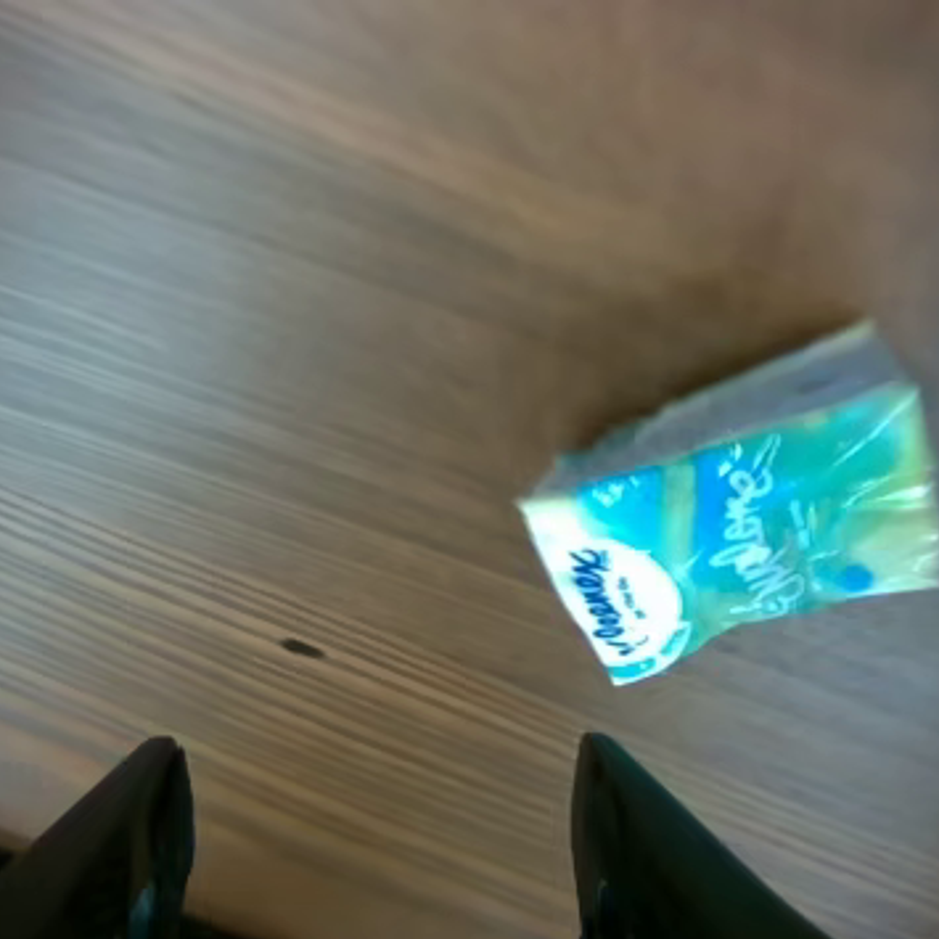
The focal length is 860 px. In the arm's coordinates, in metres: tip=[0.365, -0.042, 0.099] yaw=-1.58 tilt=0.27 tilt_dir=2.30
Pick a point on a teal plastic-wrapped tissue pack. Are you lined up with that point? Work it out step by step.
Teal plastic-wrapped tissue pack: pixel (741, 514)
Spot straight below the gripper: (483, 336)
Error right in the image ≈ 0.053 m
Error up in the image ≈ -0.016 m
Image right, in the arm's axes = (cos(yaw), sin(yaw)) = (cos(-1.58), sin(-1.58)) = (-0.009, -1.000)
Image up, in the arm's axes = (-sin(yaw), cos(yaw)) = (1.000, -0.009)
Move = error right × image right + error up × image up = 0.053 × (-0.009, -1.000) + (-0.016) × (1.000, -0.009) = (-0.016, -0.053) m
Goal = tip + move = (0.365, -0.042) + (-0.016, -0.053) = (0.349, -0.095) m
Length of the move = √((-0.016)² + (-0.053)²) = 0.055 m
Lined up (within 0.02 m)? 0.055 ≥ 0.02, so no
